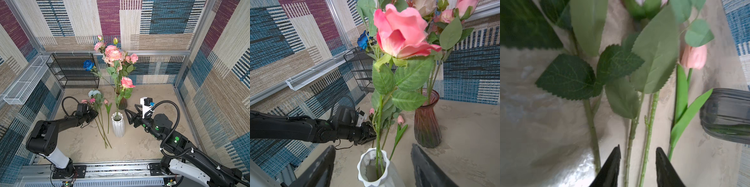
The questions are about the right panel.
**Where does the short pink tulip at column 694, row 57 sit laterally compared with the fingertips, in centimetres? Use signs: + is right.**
7.8

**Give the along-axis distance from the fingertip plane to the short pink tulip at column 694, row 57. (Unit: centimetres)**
9.5

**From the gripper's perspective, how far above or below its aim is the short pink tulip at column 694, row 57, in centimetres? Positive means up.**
6.2

